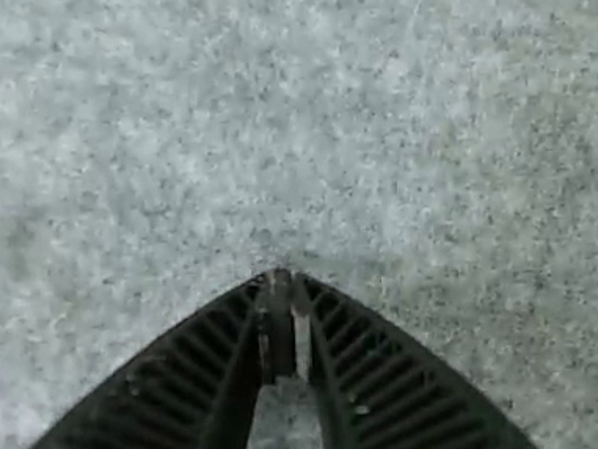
Input: Taking 80 millimetres as the threshold, is the surface at 325,273 beyond it from the camera? (yes/no)
Output: yes
Input: Estimate the camera's range to the surface at 404,226. (Unit: millimetres) Number only.
Output: 124
Input: Length of the straight line joining the surface at 404,226 and the surface at 556,311, in millimetres? Number only.
Output: 30
Input: Please report the distance between the lens and the surface at 564,195. (Unit: millimetres) Number only.
Output: 125
Input: How much farther from the camera is the surface at 556,311 than the surface at 179,448, in millimetres? Number only.
Output: 37
